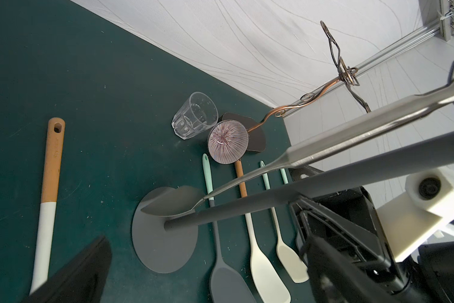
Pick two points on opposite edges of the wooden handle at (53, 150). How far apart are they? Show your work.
Physical size ≈ 12.0 cm
Opposite edges: (48, 201), (57, 117)
Size in pixels = √((57 − 48)² + (201 − 117)²) = 84 px
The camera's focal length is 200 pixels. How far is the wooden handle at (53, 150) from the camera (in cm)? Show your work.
Distance from the camera = focal length × physical size ÷ size in pixels = 200 × 12.0 ÷ 84 = 28.6 cm
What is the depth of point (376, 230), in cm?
19.0
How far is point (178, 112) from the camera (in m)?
0.48
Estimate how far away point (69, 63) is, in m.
0.39
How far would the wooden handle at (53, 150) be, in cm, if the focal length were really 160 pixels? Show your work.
Distance from the camera = focal length × physical size ÷ size in pixels = 160 × 12.0 ÷ 84 = 22.9 cm
